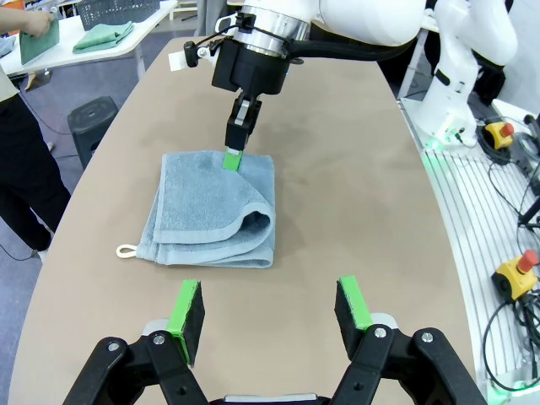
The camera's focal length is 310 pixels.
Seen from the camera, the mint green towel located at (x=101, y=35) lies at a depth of 0.762 meters.
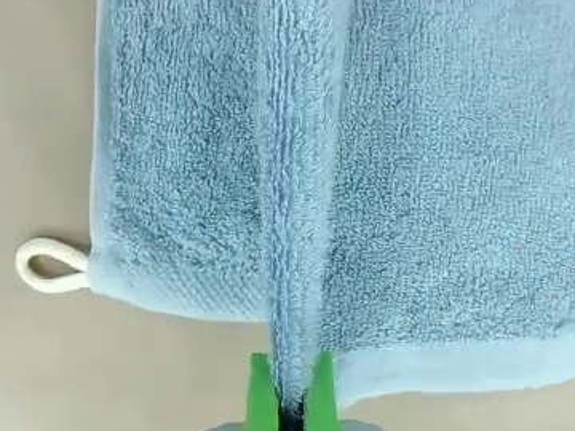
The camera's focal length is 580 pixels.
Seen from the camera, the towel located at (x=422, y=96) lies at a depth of 0.165 meters.
